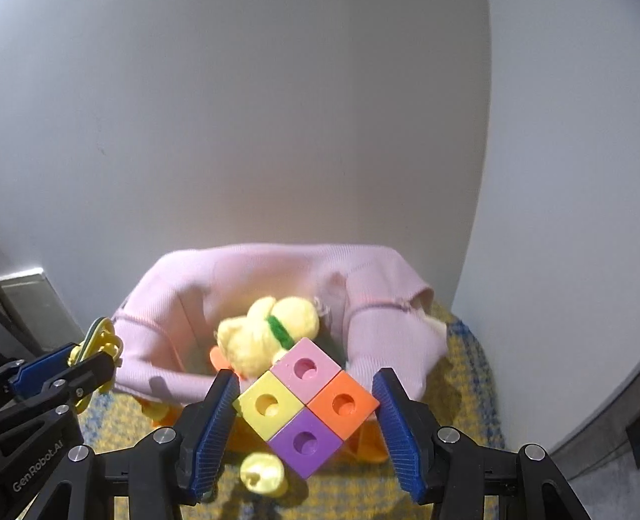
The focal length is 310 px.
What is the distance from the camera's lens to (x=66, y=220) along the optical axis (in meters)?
0.43

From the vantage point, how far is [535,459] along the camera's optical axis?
52mm

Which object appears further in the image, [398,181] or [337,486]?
[398,181]

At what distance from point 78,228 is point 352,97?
0.52 meters

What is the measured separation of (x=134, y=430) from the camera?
28.7cm

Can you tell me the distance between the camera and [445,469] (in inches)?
2.37

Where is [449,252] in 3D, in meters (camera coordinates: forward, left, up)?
(0.479, -0.214, 0.015)

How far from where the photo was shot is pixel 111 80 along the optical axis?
1.027 ft

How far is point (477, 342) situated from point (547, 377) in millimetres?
163

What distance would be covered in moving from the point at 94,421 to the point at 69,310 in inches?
17.28

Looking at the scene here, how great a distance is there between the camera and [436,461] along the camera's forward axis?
0.06m

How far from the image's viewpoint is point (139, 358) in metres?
0.25

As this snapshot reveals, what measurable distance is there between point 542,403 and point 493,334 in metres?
0.14

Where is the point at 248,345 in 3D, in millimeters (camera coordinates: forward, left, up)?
(289, 71, -84)

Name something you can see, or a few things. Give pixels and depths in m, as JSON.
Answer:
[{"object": "yellow cup", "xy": [264, 473], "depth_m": 0.225}]

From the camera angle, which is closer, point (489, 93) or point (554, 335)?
point (554, 335)

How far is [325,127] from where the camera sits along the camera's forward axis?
0.37 m
